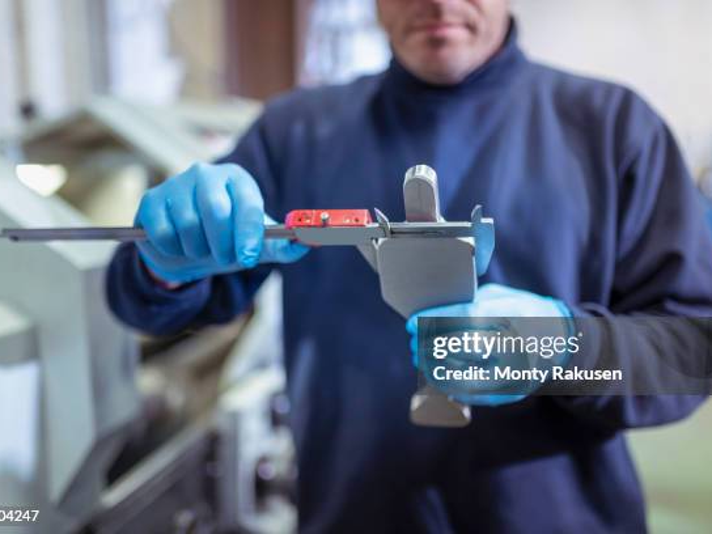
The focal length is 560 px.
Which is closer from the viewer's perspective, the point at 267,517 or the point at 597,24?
the point at 267,517

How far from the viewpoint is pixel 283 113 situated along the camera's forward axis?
836 mm

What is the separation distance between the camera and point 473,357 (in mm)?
428

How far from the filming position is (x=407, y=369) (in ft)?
2.18

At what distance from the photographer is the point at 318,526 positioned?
777 mm

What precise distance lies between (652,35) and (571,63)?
251 mm

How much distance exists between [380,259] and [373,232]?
4cm

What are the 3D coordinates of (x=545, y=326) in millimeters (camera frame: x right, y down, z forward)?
(144, 45, 430)

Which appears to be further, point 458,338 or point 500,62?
point 500,62

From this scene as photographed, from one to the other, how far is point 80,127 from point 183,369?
2.01 ft

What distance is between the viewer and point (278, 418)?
4.66 feet

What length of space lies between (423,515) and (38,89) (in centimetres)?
128

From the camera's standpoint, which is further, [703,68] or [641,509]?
[703,68]

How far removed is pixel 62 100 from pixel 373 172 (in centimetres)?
120

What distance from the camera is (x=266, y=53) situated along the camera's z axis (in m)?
2.47

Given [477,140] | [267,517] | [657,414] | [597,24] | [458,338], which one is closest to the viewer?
[458,338]

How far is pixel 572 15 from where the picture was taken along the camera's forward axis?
169 cm

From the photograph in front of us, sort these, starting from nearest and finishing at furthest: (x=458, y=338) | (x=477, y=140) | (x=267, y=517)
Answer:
(x=458, y=338) < (x=477, y=140) < (x=267, y=517)

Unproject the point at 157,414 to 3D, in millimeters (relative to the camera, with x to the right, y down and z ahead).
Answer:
(-434, 322, 1222)

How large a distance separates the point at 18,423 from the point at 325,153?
473 mm

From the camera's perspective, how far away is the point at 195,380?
143 cm

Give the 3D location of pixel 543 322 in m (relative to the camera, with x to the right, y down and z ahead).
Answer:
(0.14, 0.04, 0.43)

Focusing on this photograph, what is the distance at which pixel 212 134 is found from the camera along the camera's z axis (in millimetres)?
1448
